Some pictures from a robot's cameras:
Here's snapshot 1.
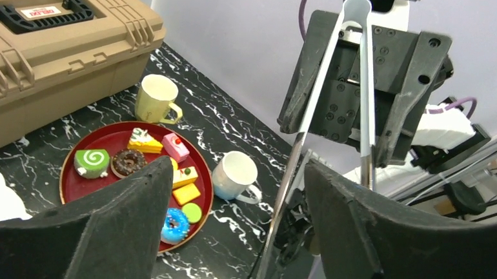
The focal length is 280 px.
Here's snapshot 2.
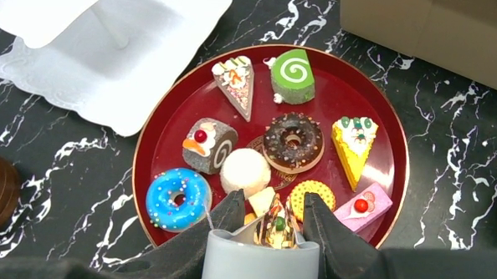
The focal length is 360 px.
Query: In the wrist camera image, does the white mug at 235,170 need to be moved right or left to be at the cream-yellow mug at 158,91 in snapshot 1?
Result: Left
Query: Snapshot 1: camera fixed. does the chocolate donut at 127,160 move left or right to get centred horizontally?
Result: Right
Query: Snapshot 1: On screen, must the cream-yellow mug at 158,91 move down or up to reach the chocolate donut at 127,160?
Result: Down
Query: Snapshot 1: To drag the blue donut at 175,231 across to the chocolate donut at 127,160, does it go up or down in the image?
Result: Up
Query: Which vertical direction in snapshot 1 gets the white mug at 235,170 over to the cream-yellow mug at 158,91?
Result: Up
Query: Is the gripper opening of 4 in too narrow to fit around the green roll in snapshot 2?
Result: Nope
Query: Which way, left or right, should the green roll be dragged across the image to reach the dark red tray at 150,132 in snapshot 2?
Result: Left
